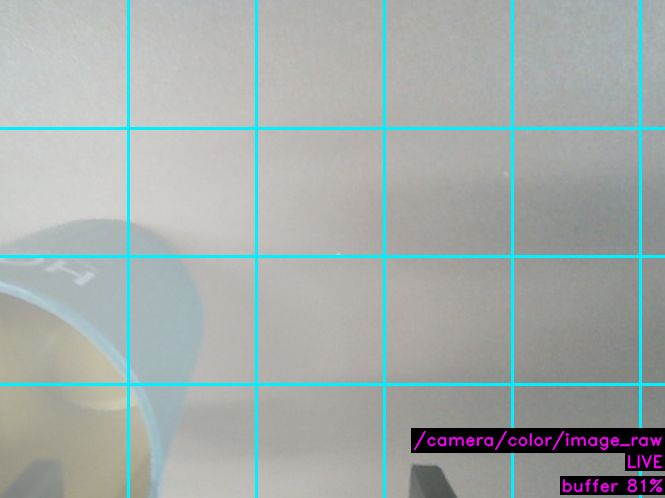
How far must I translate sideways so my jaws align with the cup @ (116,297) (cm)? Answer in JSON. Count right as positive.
{"right_cm": -2.9}

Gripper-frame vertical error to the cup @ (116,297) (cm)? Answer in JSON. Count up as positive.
{"up_cm": 5.3}

